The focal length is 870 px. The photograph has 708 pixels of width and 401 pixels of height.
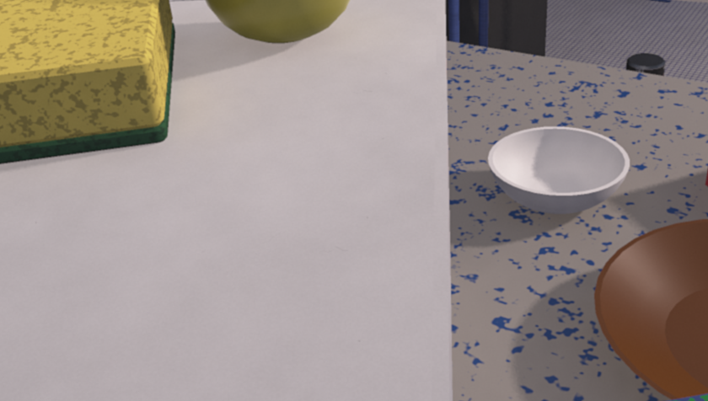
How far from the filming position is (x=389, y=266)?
23.6 centimetres

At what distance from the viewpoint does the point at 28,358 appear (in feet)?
0.707

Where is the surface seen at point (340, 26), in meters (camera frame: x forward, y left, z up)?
(0.392, 0.006, 0.079)

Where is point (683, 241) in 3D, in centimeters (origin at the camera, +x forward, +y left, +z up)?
(50.1, -19.0, -2.4)

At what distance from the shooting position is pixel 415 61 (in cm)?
35.2

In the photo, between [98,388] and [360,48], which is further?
[360,48]

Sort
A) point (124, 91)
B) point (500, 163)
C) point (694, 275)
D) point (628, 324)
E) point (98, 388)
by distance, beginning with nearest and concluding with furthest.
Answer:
point (98, 388) < point (124, 91) < point (628, 324) < point (694, 275) < point (500, 163)

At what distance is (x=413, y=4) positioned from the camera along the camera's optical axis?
1.340 ft

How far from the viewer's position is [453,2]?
5.731 feet

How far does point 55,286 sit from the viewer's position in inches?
9.46

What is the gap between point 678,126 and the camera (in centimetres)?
65.4

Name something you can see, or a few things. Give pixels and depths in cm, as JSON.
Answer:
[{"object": "bowl", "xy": [558, 168], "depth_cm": 60.4}]

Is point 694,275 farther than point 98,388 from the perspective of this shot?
Yes

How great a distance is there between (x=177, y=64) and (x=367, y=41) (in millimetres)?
82

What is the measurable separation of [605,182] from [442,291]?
38.2cm

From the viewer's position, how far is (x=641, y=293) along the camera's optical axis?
0.475 meters

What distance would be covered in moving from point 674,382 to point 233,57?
0.258 meters

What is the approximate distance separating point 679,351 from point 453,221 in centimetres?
17.3
